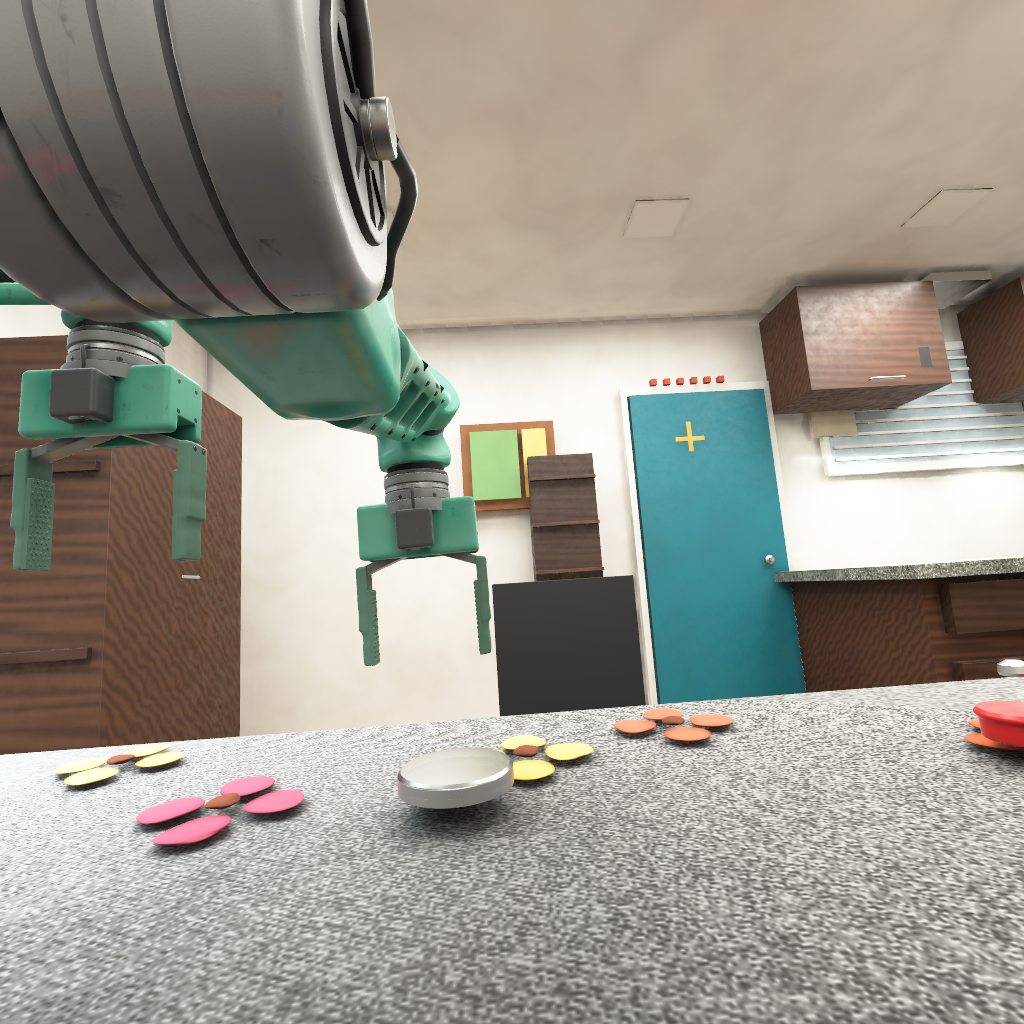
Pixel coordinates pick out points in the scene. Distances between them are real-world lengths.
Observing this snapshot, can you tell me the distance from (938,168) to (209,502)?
11.516ft

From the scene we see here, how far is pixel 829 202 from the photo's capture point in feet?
8.413

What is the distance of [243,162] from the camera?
119mm

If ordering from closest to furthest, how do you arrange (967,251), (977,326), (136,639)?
(136,639) → (967,251) → (977,326)

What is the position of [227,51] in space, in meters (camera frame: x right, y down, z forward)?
(-0.060, -0.096, 0.109)

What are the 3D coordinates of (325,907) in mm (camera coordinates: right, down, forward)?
(-122, 259, 343)

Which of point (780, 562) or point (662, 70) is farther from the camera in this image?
point (780, 562)

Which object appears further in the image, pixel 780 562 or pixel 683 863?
pixel 780 562

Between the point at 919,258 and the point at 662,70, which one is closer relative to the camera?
the point at 662,70

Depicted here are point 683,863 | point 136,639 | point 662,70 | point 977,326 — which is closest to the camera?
point 683,863

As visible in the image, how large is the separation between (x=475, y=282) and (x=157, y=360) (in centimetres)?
288.0

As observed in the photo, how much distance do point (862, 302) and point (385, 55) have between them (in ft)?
9.455

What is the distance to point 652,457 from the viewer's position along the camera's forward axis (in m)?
3.350

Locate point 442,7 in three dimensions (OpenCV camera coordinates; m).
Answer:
(-0.212, -1.540, 1.595)

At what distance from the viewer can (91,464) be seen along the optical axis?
4.942ft

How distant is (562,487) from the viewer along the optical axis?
125.15 inches

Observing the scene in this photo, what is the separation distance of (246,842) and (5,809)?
13.30 inches

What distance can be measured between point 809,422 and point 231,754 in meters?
3.742

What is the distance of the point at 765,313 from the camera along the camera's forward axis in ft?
11.910

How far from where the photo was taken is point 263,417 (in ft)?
11.160

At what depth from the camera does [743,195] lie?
247.8 cm

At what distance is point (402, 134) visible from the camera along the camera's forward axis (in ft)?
6.649

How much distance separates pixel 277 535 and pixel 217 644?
1.340 metres
